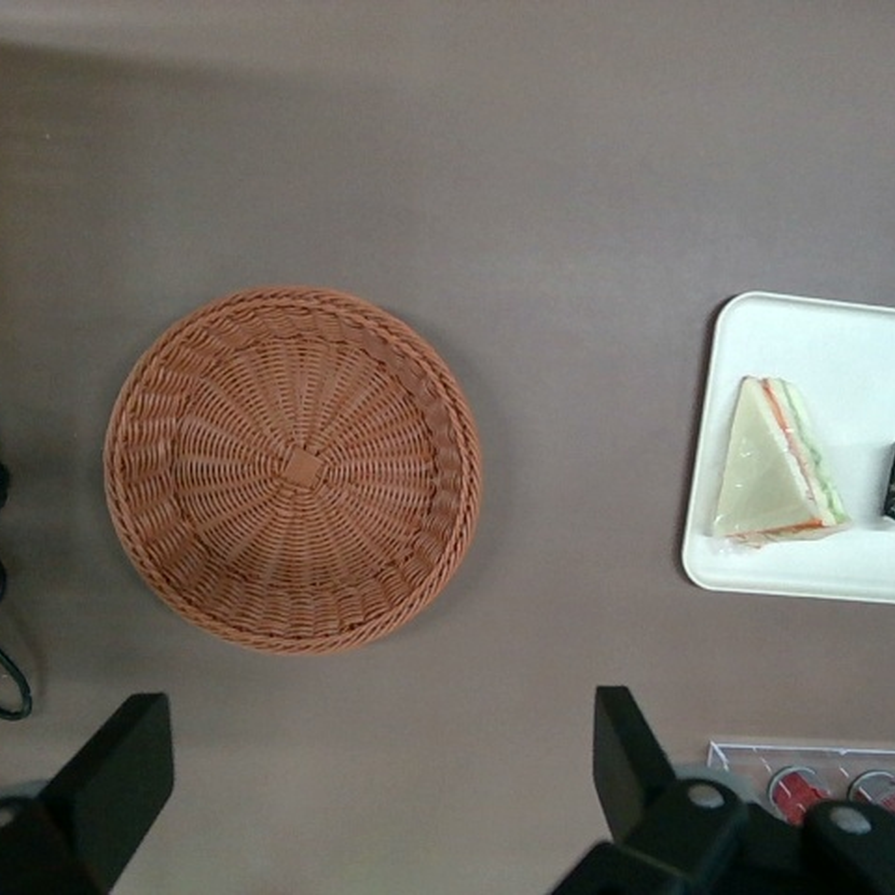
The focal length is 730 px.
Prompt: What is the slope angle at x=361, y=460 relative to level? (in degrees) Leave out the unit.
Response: 1

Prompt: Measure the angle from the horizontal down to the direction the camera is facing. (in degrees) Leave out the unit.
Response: 82

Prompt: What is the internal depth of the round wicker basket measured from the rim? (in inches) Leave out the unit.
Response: 1.9

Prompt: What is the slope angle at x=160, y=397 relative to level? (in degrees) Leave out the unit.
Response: 38

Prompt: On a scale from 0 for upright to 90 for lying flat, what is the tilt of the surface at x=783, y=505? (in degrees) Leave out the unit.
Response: 11

